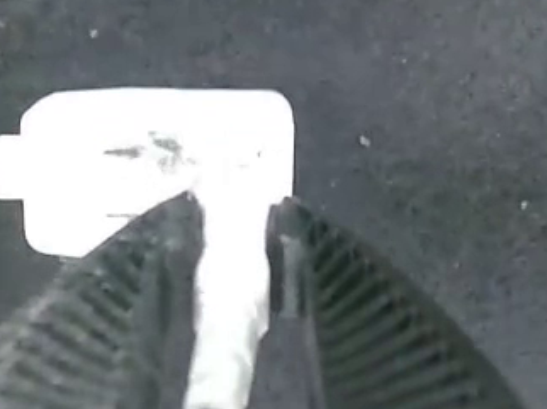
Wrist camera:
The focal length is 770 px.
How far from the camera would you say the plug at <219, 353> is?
about 12.0 centimeters

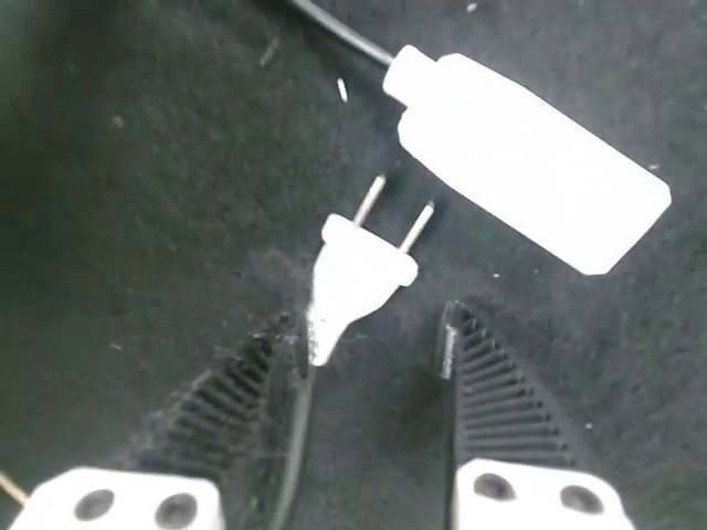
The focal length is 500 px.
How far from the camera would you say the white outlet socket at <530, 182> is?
about 10.6 centimeters

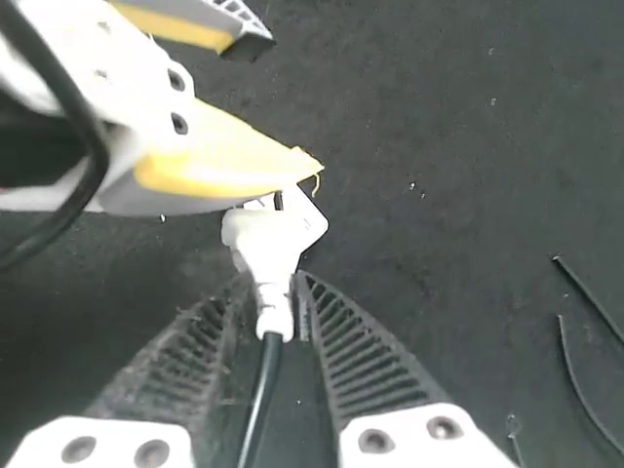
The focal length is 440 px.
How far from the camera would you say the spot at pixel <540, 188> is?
about 28.5 centimeters

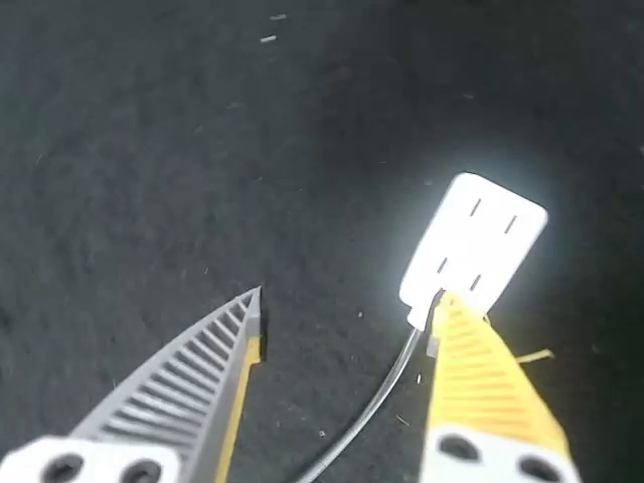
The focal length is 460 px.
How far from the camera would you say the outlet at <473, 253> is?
about 14.8 centimeters

